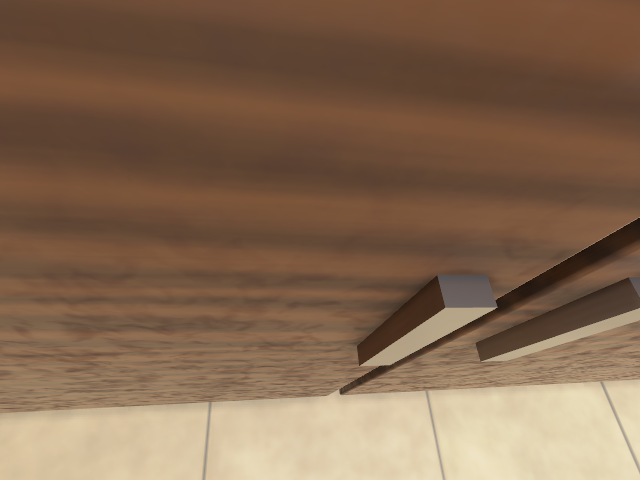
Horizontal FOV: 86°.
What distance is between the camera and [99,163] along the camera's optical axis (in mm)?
117

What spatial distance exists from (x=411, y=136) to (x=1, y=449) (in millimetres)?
1112

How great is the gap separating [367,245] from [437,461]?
0.971m

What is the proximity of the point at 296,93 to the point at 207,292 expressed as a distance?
0.529 ft

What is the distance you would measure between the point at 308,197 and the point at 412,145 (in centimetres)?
4.5

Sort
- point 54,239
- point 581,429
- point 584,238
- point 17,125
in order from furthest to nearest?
1. point 581,429
2. point 584,238
3. point 54,239
4. point 17,125

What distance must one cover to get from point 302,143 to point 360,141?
0.064ft

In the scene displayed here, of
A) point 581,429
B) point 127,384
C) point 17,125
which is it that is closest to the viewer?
point 17,125

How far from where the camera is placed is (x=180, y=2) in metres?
0.076

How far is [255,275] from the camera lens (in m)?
0.205

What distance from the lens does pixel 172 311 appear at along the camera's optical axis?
0.823 ft

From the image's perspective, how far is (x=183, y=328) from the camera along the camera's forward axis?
0.950ft

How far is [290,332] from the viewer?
32.3 centimetres

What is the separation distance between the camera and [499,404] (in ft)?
3.299

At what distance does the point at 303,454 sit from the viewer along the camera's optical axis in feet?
2.825

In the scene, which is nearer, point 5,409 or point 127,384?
point 127,384

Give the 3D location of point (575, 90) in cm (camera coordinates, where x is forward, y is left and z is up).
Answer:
(10.3, -7.6, 4.5)

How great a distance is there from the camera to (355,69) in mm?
92

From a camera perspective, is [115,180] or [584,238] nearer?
[115,180]

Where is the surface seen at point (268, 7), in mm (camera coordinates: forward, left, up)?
(78, 12, 53)

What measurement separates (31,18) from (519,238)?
208 mm

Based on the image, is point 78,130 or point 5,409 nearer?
point 78,130

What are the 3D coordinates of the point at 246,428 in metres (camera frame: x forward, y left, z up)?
(0.868, 0.186, -0.477)
